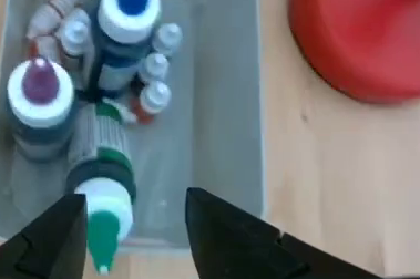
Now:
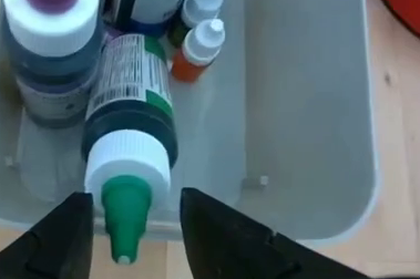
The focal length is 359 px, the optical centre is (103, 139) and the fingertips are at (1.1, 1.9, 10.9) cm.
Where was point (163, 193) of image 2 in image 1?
[127, 221]
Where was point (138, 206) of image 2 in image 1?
[110, 231]
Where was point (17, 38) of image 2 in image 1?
[17, 116]
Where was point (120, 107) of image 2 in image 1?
[93, 162]
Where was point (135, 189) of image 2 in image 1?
[107, 220]
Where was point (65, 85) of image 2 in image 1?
[51, 141]
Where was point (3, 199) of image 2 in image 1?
[5, 222]
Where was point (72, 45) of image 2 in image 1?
[56, 122]
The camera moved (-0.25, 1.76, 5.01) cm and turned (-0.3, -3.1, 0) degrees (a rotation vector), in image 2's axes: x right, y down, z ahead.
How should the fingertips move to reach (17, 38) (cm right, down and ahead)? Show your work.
Same point in image 1: (17, 116)
Lens distortion: small
Without the rotation = (17, 116) rotated by (0.3, 3.1, 0) degrees = (37, 114)
Parallax in y = 114 − 38 = 76 px
Pixels from centre = 114 − 139 = -25 px
Depth = (focal length × move down − pixels from centre × move ahead) ÷ parallax = (359 × 1.76 − (-25) × 5.01) ÷ 76 = (631.84 − (-125.25)) ÷ 76 = 757.09 ÷ 76 = 10.0 cm
Right of the camera = (x − centre x) × depth ÷ focal length = (17 − 103) × 10.0 ÷ 359 = -2.4 cm
Down from the camera = (y − centre y) × depth ÷ focal length = (38 − 139) × 10.0 ÷ 359 = -2.8 cm
Offset = (right, down, depth) − fingertips = (-2.4, -2.8, 10.0) − (1.1, 1.9, 10.9) = (-3.5, -4.7, -0.9) cm
If I closed now, would that point be between the fingertips? no
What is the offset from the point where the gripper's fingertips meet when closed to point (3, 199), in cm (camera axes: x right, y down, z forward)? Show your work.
Same point in image 1: (5, 222)
Lens distortion: small
Without the rotation = (5, 222) rotated by (0.3, 3.1, 0) degrees = (26, 219)
Parallax in x = 26 − 3 = 23 px
Pixels from centre = 26 − 103 = -77 px
Depth = (focal length × move right − pixels from centre × move ahead) ÷ parallax = (359 × (-0.25) − (-77) × 5.01) ÷ 23 = (-89.75 − (-385.77)) ÷ 23 = 296.02 ÷ 23 = 12.9 cm
Right of the camera = (x − centre x) × depth ÷ focal length = (3 − 103) × 12.9 ÷ 359 = -3.6 cm
Down from the camera = (y − centre y) × depth ÷ focal length = (199 − 139) × 12.9 ÷ 359 = 2.2 cm
Offset = (right, down, depth) − fingertips = (-3.6, 2.2, 12.9) − (1.1, 1.9, 10.9) = (-4.7, 0.3, 2.0) cm
If I closed now, would that point be between the fingertips? no
